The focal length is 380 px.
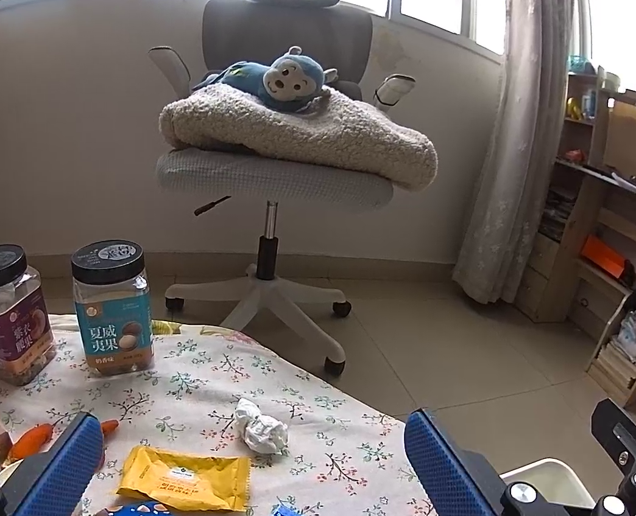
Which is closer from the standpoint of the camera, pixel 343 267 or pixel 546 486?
pixel 546 486

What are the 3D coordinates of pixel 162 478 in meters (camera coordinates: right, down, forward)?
(-0.143, 0.209, 0.290)

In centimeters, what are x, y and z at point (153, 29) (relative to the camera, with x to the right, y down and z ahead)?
(-49.7, -79.0, 99.8)

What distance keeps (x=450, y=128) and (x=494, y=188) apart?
31.1 centimetres

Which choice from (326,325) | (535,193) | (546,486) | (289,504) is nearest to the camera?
(289,504)

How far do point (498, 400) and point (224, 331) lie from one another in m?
0.815

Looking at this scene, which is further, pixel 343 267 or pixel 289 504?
pixel 343 267

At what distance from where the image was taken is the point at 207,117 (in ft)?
2.123

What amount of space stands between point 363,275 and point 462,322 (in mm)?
451

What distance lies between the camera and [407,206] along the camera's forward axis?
1.524 metres

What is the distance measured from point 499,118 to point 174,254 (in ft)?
4.472

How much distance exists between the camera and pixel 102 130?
1064 mm

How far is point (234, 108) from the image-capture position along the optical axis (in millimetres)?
652

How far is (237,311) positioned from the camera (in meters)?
0.920

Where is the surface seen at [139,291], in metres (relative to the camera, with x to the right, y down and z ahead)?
(-0.207, 0.036, 0.404)

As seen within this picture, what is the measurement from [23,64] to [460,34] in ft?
5.478

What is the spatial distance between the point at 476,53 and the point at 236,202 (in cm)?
123.7

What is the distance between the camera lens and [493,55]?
4.573ft

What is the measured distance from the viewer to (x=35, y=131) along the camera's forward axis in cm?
96.5

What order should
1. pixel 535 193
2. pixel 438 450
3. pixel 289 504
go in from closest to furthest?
1. pixel 438 450
2. pixel 289 504
3. pixel 535 193

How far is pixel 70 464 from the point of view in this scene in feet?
0.235

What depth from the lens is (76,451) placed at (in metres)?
0.076

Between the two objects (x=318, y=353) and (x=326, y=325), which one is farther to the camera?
(x=326, y=325)
